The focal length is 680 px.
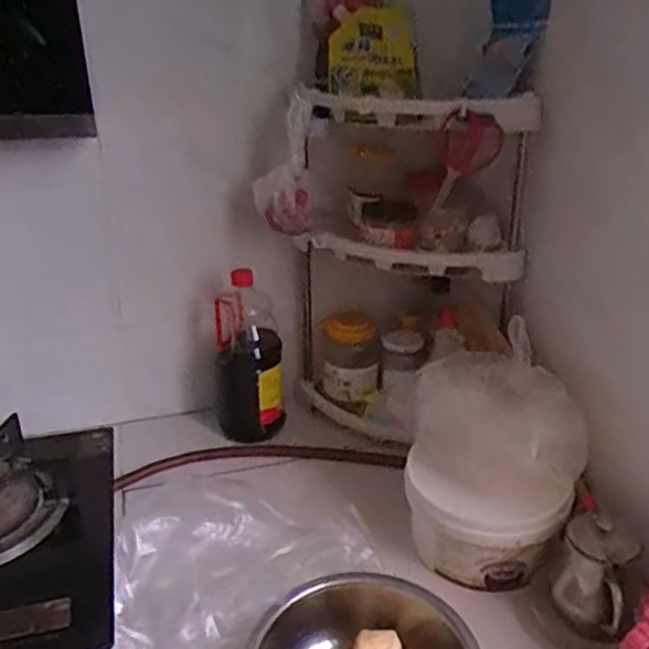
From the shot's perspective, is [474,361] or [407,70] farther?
[407,70]

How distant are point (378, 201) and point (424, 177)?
0.335 ft

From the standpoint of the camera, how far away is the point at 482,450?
781 mm

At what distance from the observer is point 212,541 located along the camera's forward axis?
87.2 centimetres

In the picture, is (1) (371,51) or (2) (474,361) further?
(1) (371,51)

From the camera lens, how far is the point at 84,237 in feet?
4.370

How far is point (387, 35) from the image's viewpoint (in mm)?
993

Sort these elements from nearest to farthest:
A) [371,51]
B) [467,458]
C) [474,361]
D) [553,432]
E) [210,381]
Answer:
[553,432]
[467,458]
[474,361]
[371,51]
[210,381]

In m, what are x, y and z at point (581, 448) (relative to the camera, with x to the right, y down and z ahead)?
(0.290, 0.141, 0.765)

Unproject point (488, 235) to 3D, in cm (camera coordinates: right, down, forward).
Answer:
(24.3, -13.2, 100.3)

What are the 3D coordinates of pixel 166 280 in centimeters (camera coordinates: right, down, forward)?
(-34.7, -9.6, 148.1)

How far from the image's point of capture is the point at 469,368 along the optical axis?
0.874 meters

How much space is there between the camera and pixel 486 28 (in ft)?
3.369

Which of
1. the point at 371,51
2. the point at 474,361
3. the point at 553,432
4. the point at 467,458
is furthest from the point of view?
the point at 371,51

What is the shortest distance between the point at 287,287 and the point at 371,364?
205mm

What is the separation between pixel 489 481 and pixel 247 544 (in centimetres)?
32.1

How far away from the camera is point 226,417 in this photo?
4.053 ft

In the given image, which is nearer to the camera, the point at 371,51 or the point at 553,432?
the point at 553,432

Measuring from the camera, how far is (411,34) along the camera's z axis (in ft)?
3.295

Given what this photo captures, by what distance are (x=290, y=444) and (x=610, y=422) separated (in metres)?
0.499

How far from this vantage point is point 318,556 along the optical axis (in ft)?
2.641

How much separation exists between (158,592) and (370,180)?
0.664 m

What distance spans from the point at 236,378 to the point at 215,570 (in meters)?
0.373
